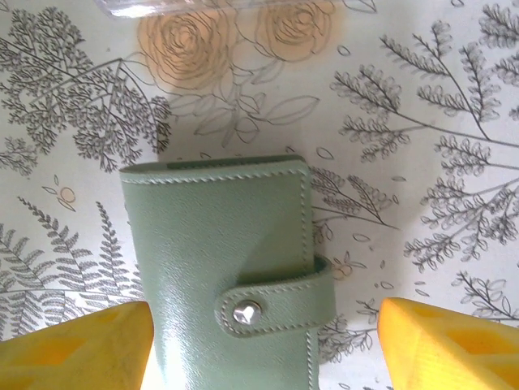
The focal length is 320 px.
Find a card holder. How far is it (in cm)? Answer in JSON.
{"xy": [228, 244], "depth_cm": 11.2}
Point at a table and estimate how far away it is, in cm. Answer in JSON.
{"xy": [422, 162], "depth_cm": 11.6}
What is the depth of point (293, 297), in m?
0.113
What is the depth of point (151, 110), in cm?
13.0
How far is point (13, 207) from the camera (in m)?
0.156
